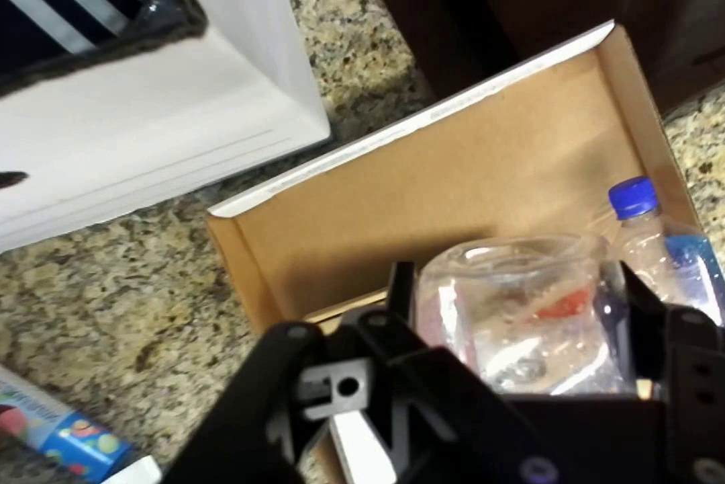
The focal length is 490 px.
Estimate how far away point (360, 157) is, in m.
0.385
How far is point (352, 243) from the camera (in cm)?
39.3
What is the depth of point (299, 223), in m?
0.389
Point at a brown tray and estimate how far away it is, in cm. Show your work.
Location: (404, 195)
Opposite edges: (238, 294), (659, 123)
Size in pixels = √((659 - 238)² + (294 - 123)²) = 454 px
Real size ≈ 32.8 cm
Depth = focal length × real size / size in pixels = 490 × 32.8 / 454 = 35.4 cm
